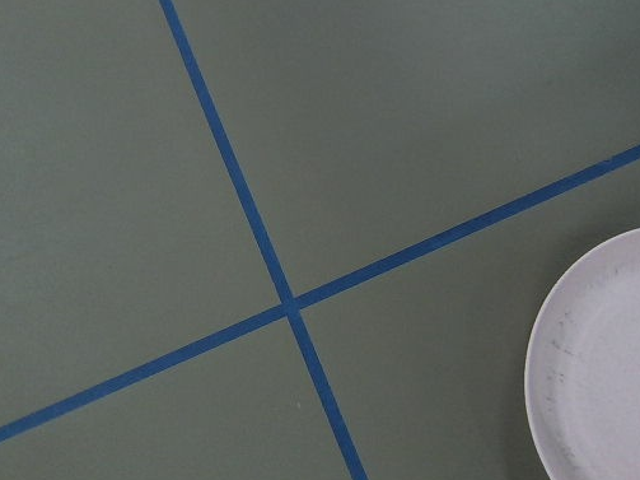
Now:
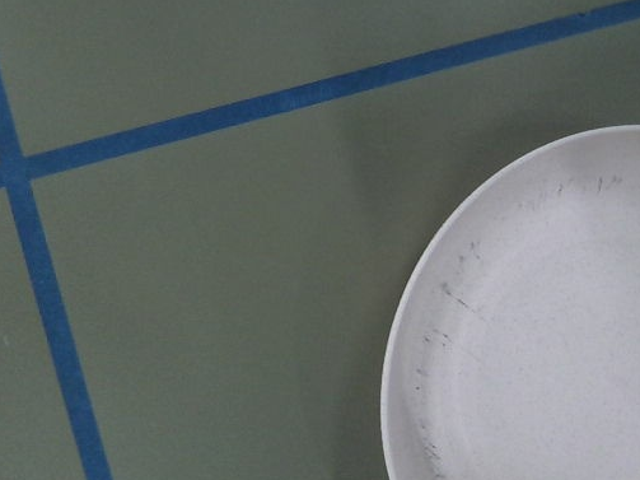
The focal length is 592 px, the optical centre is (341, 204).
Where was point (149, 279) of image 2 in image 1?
[373, 360]
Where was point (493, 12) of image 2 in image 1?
[549, 170]
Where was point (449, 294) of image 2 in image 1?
[558, 347]
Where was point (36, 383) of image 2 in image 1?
[318, 430]
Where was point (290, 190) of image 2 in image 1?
[446, 295]
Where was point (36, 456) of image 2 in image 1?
[324, 475]
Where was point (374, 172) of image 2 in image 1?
[495, 277]
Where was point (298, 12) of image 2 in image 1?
[432, 190]
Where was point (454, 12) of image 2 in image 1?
[525, 174]
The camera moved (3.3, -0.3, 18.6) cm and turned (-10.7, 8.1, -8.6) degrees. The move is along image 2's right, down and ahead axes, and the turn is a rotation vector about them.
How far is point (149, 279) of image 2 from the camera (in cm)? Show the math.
Match in image 1: (373, 360)
Lens distortion: small
With the camera's turn undone = (373, 360) rotated by (10.7, -8.1, 8.6) degrees = (275, 243)
Disparity in x = 275 - 149 = 126 px
Pixels from centre = 275 - 341 = -66 px
Depth = (focal length * move right - pixels from centre * move ahead) / disparity = (592 * 3.3 - (-66) * 18.6) / 126 = (1953.6 - (-1227.6)) / 126 = 3181.2 / 126 = 25.2 cm
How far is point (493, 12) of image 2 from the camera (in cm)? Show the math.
Match in image 1: (549, 170)
Lens distortion: small
With the camera's turn undone = (549, 170) rotated by (10.7, -8.1, 8.6) degrees = (474, 86)
Disparity in y = 86 - 12 = 74 px
Pixels from centre = 86 - 204 = -118 px
Depth = (focal length * move down - pixels from centre * move ahead) / disparity = (592 * (-0.3) - (-118) * 18.6) / 74 = (-177.6 - (-2194.8)) / 74 = 2017.2 / 74 = 27.3 cm
